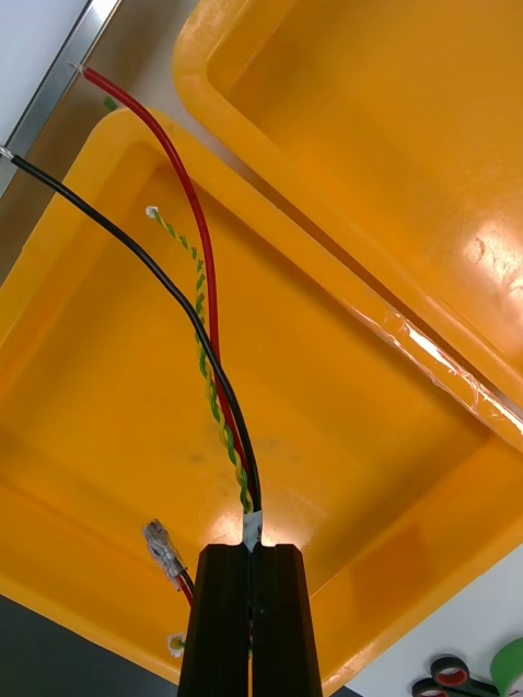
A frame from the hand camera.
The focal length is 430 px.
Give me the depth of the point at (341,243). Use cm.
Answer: That's 21.3 cm.
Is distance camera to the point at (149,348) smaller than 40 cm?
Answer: yes
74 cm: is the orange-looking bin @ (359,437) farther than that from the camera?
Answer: no
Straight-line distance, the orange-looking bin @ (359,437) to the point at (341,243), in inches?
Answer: Approximately 6.5 in.
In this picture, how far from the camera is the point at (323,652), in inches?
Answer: It's roughly 13.0 in from the lens.
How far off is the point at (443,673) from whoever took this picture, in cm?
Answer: Somewhere near 41.4 cm.
